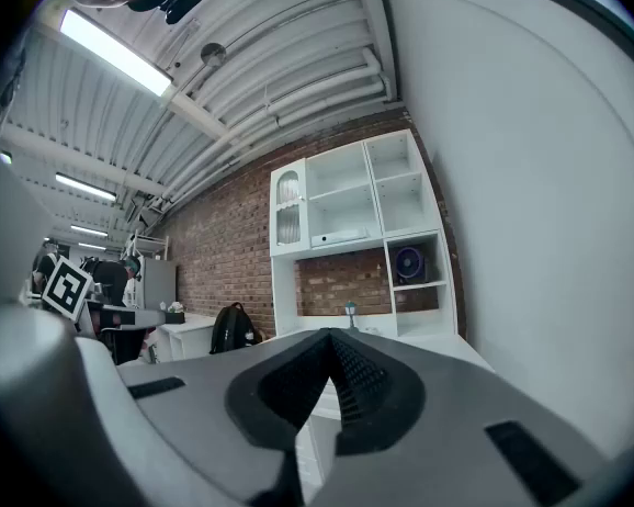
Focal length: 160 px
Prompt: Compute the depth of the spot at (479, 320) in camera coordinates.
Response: 624 millimeters

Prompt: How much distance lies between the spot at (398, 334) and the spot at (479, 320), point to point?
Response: 470 millimeters

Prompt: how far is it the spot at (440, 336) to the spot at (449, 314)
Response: 120 millimeters

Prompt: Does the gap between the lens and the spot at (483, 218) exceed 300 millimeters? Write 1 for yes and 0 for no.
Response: 1

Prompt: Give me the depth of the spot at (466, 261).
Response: 773 millimeters

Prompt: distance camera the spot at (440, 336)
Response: 644 millimeters

